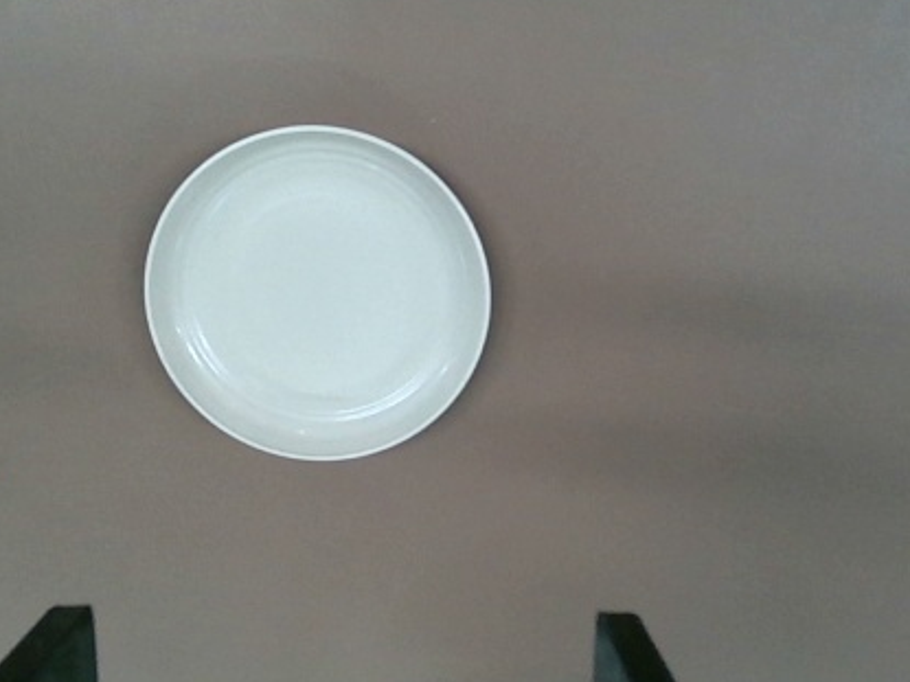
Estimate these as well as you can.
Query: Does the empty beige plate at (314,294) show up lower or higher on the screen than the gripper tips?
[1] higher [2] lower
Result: 1
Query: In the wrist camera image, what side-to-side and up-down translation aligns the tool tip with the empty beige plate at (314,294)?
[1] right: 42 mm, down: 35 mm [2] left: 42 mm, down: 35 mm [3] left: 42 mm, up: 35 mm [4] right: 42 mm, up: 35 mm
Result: 3
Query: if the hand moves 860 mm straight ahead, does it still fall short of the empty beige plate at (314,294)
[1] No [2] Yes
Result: 1
